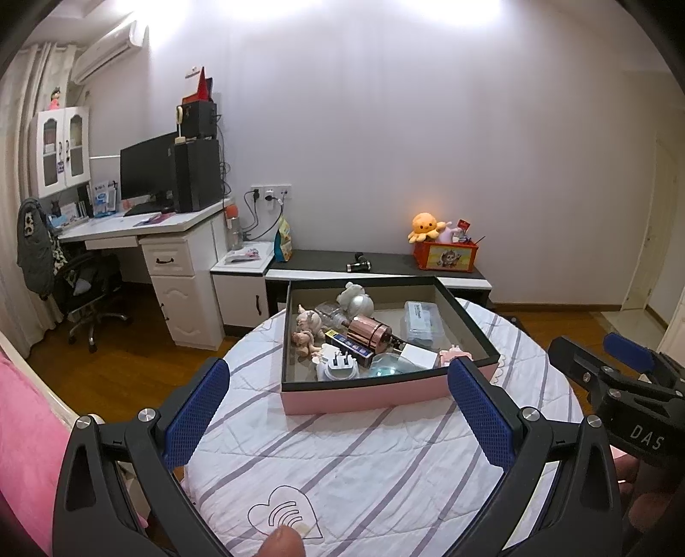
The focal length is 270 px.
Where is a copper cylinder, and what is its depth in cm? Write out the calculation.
Location: (367, 331)
Opposite edges: (363, 346), (375, 320)
Span in pixels = √((375 − 363)² + (346 − 320)²) = 29 px
Real span ≈ 4.0 cm
Distance = focal length × real span / span in pixels = 270 × 4.0 / 29 = 37.2 cm
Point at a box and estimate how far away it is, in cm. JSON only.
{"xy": [431, 256], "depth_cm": 133.6}
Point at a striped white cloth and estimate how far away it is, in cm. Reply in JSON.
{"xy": [398, 480], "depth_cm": 20.7}
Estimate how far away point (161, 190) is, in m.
1.268
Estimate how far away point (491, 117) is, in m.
1.125
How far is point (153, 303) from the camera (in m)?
1.673
